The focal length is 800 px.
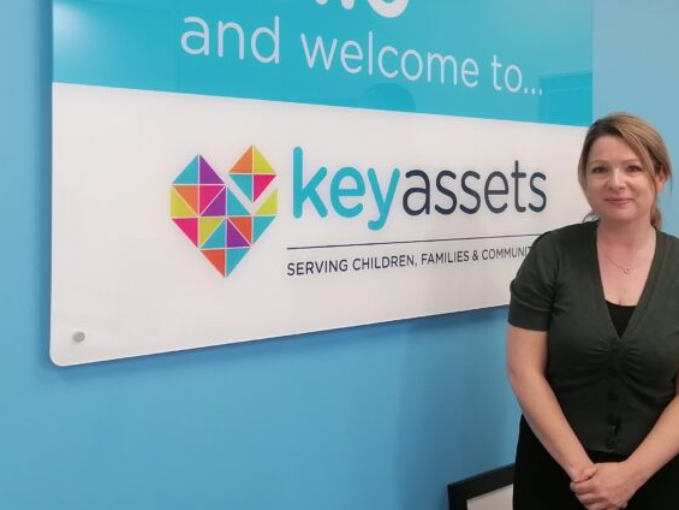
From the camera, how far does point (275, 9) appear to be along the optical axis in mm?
1678

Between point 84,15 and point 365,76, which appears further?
point 365,76

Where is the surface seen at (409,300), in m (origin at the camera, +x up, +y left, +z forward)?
(-0.11, -0.18, 1.99)

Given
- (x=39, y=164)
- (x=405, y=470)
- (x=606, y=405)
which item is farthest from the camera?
(x=405, y=470)

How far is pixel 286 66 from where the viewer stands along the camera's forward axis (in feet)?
5.59

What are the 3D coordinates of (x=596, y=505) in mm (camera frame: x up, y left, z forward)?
(-524, -542, 1683)

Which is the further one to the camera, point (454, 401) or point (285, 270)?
point (454, 401)

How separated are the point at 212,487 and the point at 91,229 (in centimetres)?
60

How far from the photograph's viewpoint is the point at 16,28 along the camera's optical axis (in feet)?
4.55

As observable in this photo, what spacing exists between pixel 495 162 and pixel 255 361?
0.87 m

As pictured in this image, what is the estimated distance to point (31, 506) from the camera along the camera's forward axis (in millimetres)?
1478

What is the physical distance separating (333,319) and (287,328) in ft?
0.42

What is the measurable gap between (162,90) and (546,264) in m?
0.92

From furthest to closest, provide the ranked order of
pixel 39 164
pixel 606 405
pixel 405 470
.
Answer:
pixel 405 470 > pixel 606 405 > pixel 39 164

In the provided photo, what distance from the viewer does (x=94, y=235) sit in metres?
1.48

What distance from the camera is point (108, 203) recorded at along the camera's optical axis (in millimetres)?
1489

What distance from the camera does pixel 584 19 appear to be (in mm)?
2342

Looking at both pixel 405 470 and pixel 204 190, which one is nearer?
pixel 204 190

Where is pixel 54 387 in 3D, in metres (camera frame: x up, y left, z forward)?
(-0.23, 0.51, 1.49)

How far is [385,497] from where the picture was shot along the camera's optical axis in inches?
79.5

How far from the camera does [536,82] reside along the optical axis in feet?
7.30

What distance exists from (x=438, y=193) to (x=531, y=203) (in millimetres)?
389

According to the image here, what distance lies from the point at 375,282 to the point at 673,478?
0.80m
